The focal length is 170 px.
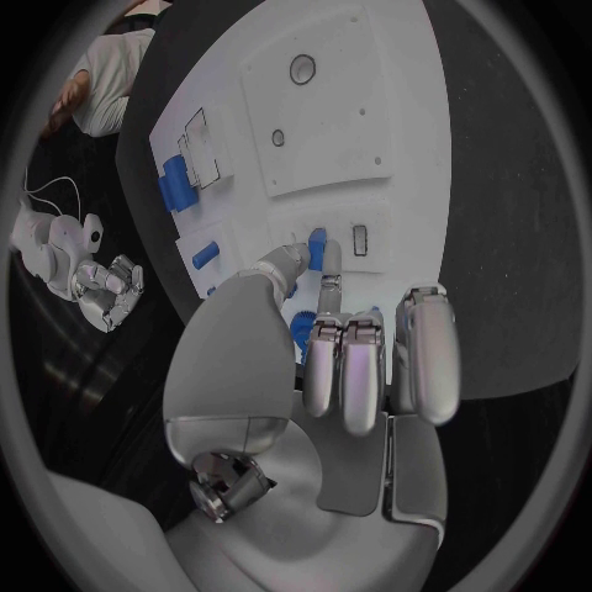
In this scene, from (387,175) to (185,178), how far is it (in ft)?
0.74

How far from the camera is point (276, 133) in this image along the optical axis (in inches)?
4.47

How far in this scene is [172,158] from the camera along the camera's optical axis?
14.5 cm

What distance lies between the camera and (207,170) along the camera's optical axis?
0.14 meters

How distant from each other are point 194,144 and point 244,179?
7.5 cm

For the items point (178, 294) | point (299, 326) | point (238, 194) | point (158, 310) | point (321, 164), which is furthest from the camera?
point (158, 310)

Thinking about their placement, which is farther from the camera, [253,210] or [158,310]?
[158,310]

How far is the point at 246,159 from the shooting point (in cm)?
14.3

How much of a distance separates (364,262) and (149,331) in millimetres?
1207

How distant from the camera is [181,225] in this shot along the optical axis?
236 mm

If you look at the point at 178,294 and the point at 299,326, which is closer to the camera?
the point at 299,326

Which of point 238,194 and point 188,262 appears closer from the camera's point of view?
point 238,194

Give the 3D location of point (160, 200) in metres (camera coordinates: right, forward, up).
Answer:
(-0.267, 0.238, 0.150)

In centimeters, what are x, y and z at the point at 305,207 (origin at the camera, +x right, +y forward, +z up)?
(0.7, 14.2, 6.4)

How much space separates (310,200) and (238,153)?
0.09m

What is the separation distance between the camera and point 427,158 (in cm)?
8.4

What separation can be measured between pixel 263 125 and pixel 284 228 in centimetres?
8.1

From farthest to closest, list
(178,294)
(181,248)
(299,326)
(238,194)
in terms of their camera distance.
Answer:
(178,294), (181,248), (299,326), (238,194)

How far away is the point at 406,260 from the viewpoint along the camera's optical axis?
0.424 ft

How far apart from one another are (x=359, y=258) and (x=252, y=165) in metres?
0.13

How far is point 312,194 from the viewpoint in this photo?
0.14 metres

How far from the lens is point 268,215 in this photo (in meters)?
0.17

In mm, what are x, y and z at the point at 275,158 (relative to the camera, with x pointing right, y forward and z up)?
(-19, 126, 97)
